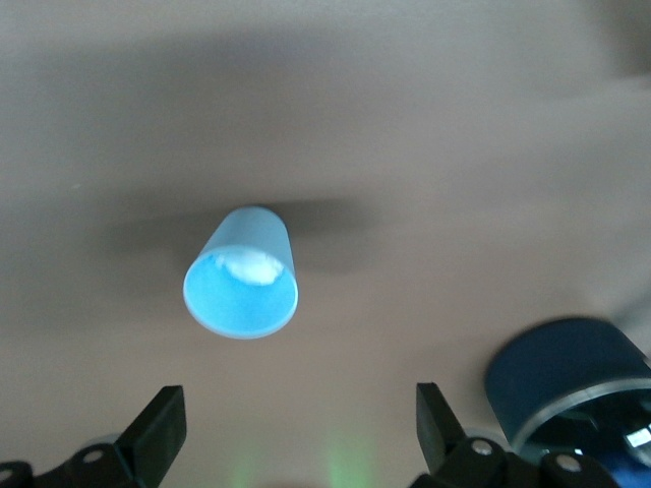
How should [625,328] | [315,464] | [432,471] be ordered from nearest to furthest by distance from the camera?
[432,471] → [625,328] → [315,464]

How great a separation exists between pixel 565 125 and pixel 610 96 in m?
0.034

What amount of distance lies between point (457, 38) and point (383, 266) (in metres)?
0.187

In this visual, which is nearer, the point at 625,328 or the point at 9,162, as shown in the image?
the point at 9,162

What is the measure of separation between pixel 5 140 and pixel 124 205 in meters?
0.089

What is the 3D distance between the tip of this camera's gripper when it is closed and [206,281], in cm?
16.1

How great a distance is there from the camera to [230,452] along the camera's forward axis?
0.494m

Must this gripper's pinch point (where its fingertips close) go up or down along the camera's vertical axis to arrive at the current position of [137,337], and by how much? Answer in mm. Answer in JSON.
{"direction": "down", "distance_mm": 31}

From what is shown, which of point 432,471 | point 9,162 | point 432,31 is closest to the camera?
point 432,471

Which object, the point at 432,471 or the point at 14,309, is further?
the point at 14,309

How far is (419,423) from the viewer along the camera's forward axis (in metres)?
0.145

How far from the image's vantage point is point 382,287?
1.202 feet

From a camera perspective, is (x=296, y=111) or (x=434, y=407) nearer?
(x=434, y=407)

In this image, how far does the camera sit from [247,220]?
0.951 ft

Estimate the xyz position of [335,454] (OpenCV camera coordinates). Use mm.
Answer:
(9, 271, 506)

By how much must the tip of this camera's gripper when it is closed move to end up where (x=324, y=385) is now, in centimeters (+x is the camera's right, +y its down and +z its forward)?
(0.8, 9.5, 27.1)

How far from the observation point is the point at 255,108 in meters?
0.279

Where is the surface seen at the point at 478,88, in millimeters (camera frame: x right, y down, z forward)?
(107, -111, 278)

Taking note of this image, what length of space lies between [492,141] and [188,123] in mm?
226

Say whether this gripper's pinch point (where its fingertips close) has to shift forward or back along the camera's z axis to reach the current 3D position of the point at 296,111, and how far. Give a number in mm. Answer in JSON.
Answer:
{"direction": "forward", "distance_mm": 117}

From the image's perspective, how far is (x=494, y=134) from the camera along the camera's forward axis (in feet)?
0.968

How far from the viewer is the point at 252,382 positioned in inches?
16.86

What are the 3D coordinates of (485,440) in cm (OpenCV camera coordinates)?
(4.2, 5.3, 10.5)

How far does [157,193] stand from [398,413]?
0.360 meters

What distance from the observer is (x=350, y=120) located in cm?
28.6

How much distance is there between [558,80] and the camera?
0.276m

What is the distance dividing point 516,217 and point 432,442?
0.848ft
